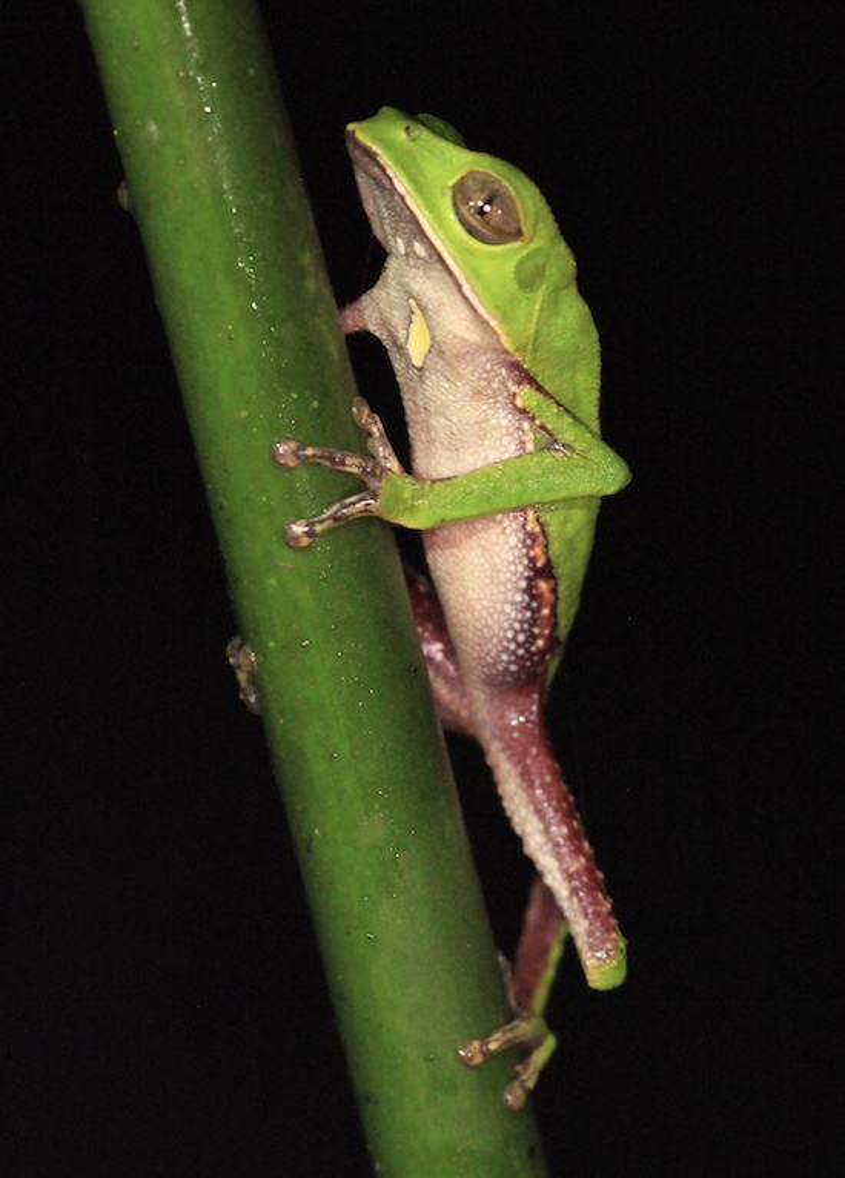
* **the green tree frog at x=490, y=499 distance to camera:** 7.4 inches
